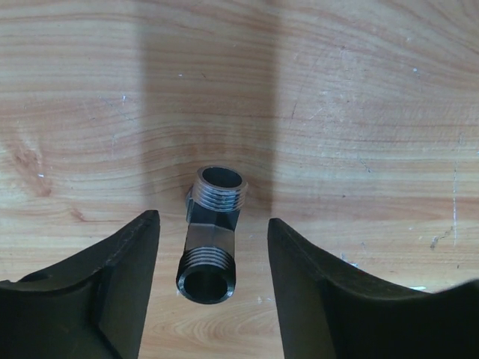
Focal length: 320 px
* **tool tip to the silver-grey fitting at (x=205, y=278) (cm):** 4.1
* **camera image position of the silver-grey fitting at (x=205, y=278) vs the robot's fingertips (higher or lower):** lower
